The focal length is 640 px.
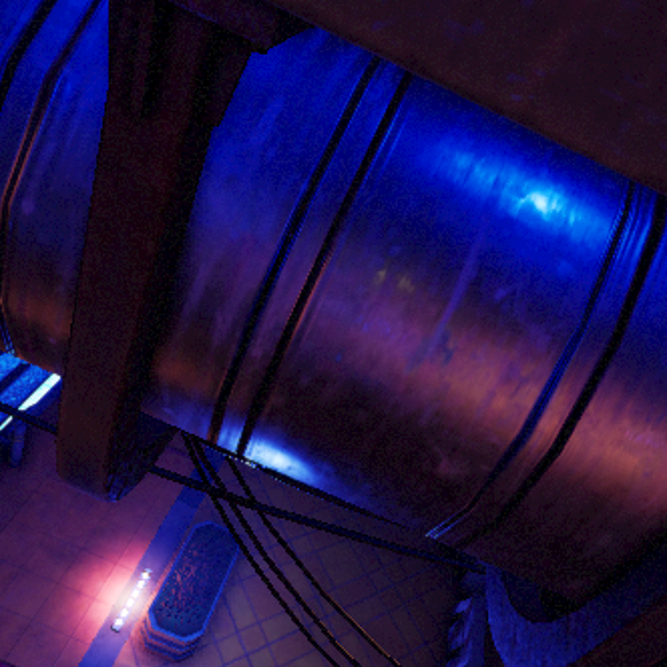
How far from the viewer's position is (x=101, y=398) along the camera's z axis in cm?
162

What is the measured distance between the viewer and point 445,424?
161cm

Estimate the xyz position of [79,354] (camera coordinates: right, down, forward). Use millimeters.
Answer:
(-565, 36, 1548)

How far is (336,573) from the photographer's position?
1458 centimetres

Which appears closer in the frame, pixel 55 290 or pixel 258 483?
pixel 55 290

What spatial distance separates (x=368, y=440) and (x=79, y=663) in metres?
12.1

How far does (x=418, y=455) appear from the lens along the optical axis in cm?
169

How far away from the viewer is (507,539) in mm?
1823

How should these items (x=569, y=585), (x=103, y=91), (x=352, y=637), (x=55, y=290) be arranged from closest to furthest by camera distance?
(x=103, y=91), (x=55, y=290), (x=569, y=585), (x=352, y=637)

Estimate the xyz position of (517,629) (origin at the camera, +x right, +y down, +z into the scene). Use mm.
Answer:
(629, 978, 2221)

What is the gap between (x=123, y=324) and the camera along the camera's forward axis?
1.45m

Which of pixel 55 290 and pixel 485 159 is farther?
pixel 55 290

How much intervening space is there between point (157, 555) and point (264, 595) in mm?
2239

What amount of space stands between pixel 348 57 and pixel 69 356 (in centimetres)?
96

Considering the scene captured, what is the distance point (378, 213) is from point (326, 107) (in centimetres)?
28

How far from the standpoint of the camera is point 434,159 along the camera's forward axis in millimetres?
1477

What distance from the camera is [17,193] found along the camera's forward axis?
155 centimetres

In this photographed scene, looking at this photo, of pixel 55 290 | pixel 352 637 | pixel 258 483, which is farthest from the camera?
pixel 258 483

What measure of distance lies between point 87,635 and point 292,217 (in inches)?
499

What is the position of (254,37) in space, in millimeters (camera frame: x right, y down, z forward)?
(-110, -425, 892)

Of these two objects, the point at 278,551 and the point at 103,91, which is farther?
the point at 278,551

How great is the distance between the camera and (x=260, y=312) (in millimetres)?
1559

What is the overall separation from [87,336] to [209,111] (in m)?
0.62
